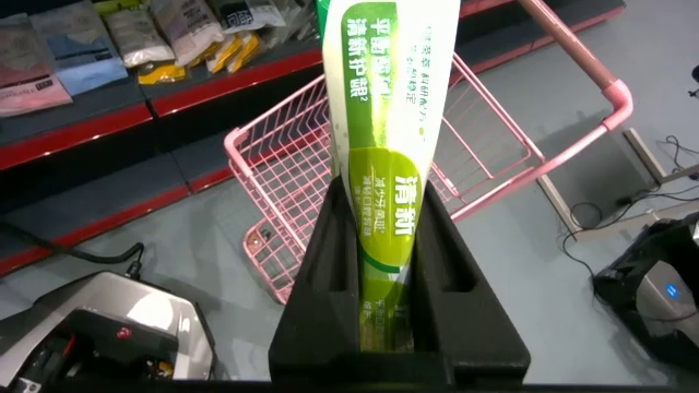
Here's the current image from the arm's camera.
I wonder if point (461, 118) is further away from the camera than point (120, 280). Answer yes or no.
yes
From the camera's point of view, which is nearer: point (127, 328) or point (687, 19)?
point (127, 328)
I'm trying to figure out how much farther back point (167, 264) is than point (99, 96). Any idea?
15.4 inches
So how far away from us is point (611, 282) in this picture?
55.3 inches
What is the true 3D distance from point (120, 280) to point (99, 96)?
17.5 inches
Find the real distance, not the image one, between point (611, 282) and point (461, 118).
36.3 inches
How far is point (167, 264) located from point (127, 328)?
12.3 inches
